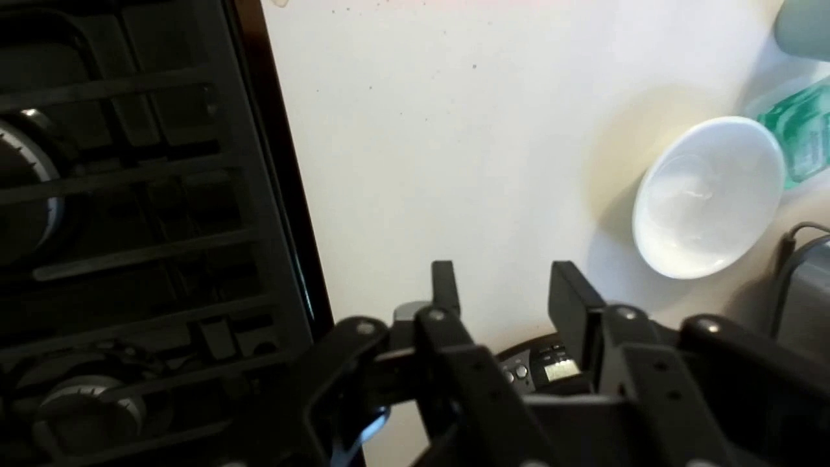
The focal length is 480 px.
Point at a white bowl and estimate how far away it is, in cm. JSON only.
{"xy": [711, 198], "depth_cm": 40.6}
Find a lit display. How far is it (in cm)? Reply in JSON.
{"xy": [561, 370], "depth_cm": 40.9}
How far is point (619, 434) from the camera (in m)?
0.087
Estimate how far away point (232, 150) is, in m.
0.298
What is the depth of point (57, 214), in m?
0.311
